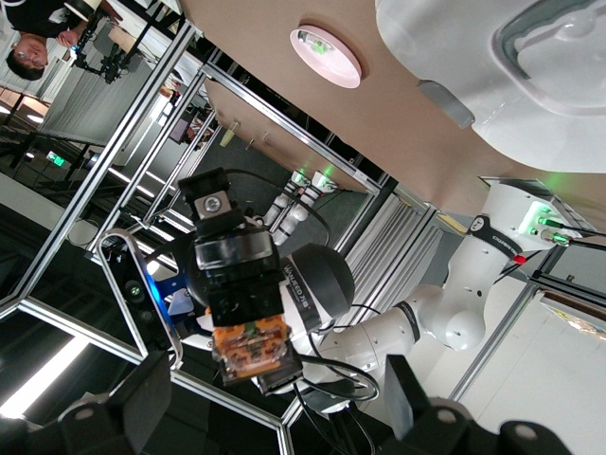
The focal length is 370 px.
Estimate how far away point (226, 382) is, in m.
0.245
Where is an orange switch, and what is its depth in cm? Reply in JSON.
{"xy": [249, 348], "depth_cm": 24.0}
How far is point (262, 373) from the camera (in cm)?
24.9
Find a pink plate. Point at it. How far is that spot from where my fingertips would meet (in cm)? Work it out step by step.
Where the fingertips would meet: at (281, 362), depth ≈ 16.4 cm
Pink plate: at (326, 54), depth ≈ 78.8 cm
Forward = object depth − fingertip depth = 78.8 − 16.4 = 62.4 cm
Right of the fingertips ≈ 5.5 cm
Down from the fingertips ≈ -43.7 cm
Distance = √(forward² + right² + down²) = √(62.4² + 5.5² + (-43.7)²) = 76.4 cm
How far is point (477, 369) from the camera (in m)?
1.749
